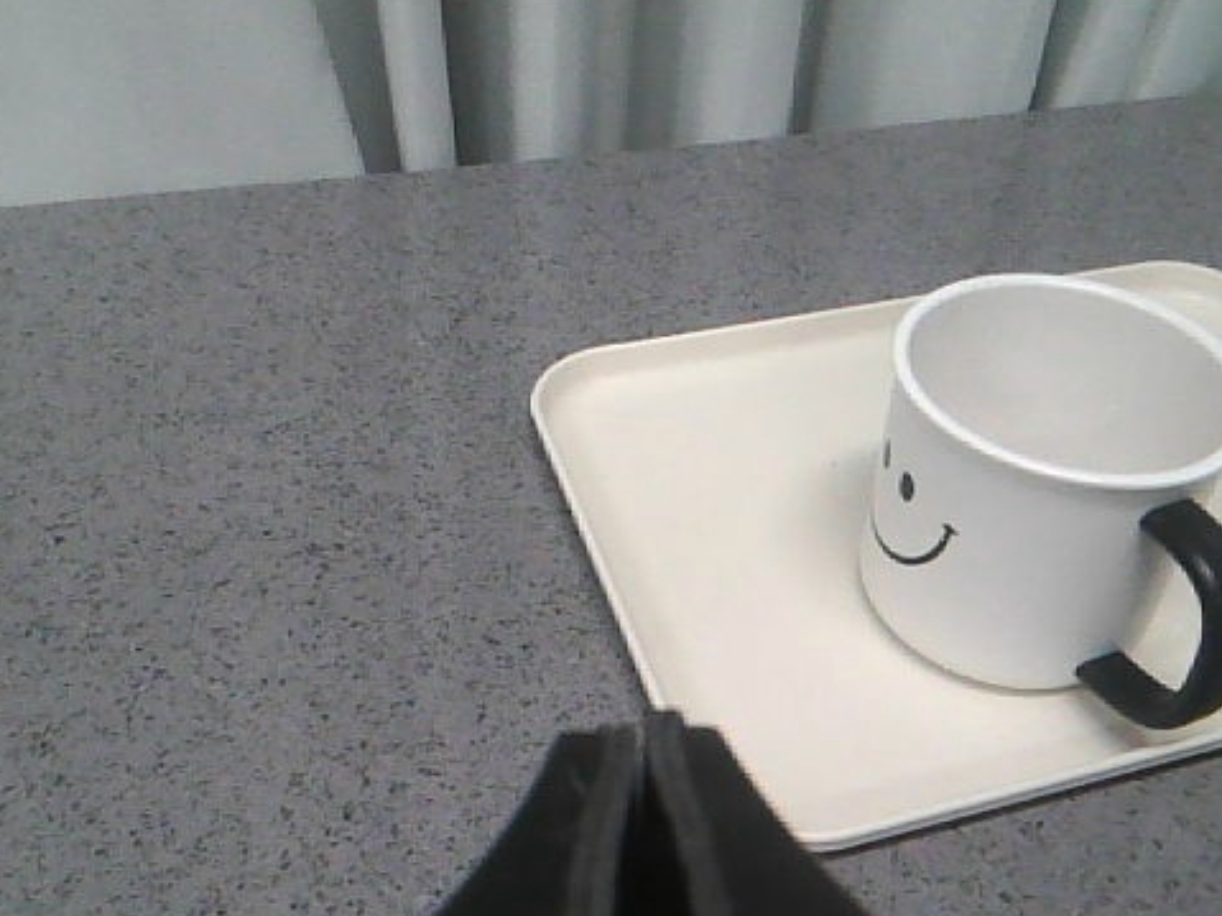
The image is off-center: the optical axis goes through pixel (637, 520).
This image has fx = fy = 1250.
[request] Write the position of the handle relative to the camera as x, y, z, in centimetres, using the axes x forward, y left, z up.
[reply] 29.3, -13.1, -0.6
[request] Taking the camera as the origin, where is the mug? Express it as x, y, z in centimetres along x forward, y left, z up.
[reply] 37.1, -12.5, 2.8
